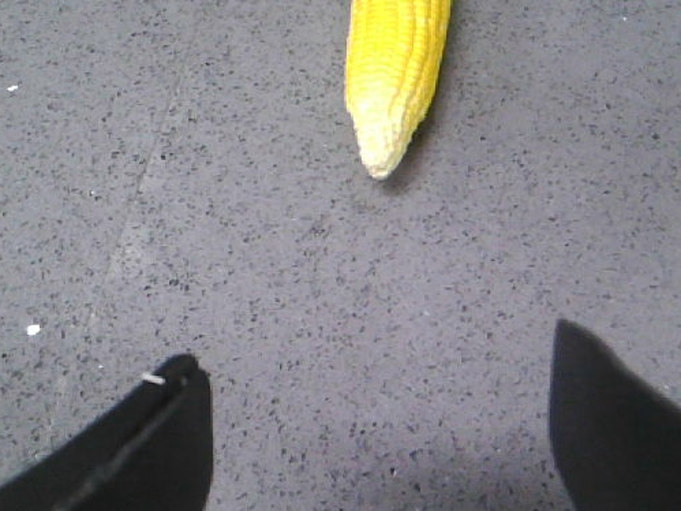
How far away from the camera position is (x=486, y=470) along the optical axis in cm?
24.7

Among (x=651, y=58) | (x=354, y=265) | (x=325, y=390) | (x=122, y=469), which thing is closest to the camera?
(x=122, y=469)

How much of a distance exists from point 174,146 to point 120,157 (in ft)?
0.080

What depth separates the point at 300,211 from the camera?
0.301m

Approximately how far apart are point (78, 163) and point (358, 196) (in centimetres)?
13.0

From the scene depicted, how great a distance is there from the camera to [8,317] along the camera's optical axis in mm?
281

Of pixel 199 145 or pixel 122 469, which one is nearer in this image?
pixel 122 469

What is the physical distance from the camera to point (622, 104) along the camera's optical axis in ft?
1.068

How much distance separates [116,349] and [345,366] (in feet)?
0.297

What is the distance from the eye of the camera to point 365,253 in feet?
0.952

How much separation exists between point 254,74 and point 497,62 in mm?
125

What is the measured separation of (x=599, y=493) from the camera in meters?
0.099

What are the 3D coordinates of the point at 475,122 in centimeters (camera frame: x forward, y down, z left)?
(32.3, -6.5, -6.6)

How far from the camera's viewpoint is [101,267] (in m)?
0.290

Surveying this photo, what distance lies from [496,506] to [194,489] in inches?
6.39

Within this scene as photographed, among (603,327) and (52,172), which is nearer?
(603,327)

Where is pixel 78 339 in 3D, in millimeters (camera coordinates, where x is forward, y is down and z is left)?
(275, 33, 103)

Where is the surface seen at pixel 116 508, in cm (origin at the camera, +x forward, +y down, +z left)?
(8.2, 2.9, 2.6)

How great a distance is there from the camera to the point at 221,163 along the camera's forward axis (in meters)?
0.315

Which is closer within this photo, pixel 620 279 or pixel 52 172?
pixel 620 279

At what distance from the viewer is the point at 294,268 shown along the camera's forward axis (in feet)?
0.943

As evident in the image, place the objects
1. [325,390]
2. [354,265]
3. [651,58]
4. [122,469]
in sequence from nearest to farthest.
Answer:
[122,469] → [325,390] → [354,265] → [651,58]

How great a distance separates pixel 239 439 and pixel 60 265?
10.8cm
